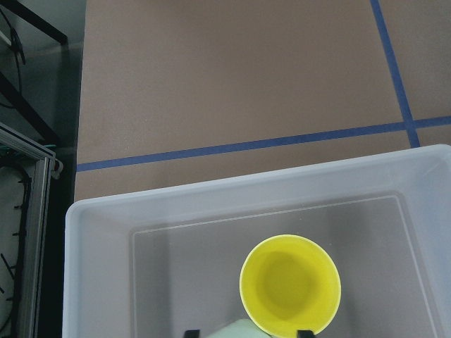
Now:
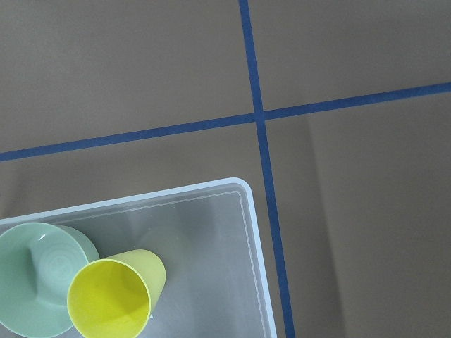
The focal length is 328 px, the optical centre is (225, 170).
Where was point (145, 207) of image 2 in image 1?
[294, 210]
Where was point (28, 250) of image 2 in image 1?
[163, 253]
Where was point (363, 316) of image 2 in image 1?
out of view
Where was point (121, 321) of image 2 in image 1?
[283, 327]
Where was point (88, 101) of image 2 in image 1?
[236, 111]
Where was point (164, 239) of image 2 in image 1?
hidden
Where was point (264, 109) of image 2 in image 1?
[414, 118]
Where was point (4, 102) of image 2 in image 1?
[154, 111]
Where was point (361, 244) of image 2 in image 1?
out of view
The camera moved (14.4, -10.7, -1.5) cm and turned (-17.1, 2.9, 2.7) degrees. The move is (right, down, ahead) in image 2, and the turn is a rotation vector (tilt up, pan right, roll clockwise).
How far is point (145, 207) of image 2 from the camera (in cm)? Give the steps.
In image 1: (294, 210)
Lens distortion: small
Without the rotation = (294, 210) rotated by (17.1, -2.9, -2.7) degrees = (277, 108)
Disparity in x = 277 - 145 = 132 px
Pixels from centre = 277 - 225 = 52 px
Depth = (focal length * move right - pixels from centre * move ahead) / disparity = (328 * 14.4 - 52 * (-1.5)) / 132 = (4723.2 - (-78)) / 132 = 4801.2 / 132 = 36.4 cm
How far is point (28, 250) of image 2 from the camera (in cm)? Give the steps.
In image 1: (163, 253)
Lens distortion: small
Without the rotation = (163, 253) rotated by (17.1, -2.9, -2.7) degrees = (149, 157)
Disparity in x = 149 - 28 = 121 px
Pixels from centre = 149 - 225 = -76 px
Depth = (focal length * move right - pixels from centre * move ahead) / disparity = (328 * 14.4 - (-76) * (-1.5)) / 121 = (4723.2 - 114) / 121 = 4609.2 / 121 = 38.1 cm
